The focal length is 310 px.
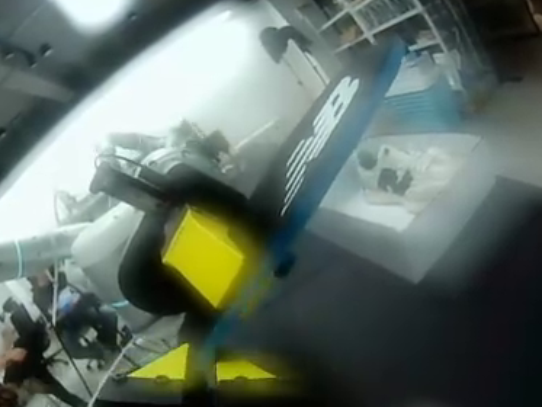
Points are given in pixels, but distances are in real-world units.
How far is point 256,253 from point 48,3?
12.743 ft

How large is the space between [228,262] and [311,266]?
1.817ft

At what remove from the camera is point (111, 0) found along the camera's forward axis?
1.908 meters

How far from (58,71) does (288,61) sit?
351.1cm

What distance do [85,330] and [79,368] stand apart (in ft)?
2.048

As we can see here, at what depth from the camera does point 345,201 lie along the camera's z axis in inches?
30.05

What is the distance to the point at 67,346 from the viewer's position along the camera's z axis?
2056 millimetres

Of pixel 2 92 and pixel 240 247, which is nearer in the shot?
pixel 240 247

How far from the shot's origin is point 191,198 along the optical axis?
0.184 m

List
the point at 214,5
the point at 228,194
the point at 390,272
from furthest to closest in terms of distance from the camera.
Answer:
the point at 214,5
the point at 390,272
the point at 228,194

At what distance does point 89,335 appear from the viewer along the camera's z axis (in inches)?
91.27

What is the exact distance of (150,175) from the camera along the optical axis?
17.9 cm

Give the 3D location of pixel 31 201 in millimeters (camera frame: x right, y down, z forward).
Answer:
(-3739, -129, 3774)

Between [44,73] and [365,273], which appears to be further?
[44,73]

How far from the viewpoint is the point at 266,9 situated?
4431 millimetres

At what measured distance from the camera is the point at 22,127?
359.7cm

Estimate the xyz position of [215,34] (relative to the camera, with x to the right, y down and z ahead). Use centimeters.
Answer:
(-73.0, -269.3, 427.4)
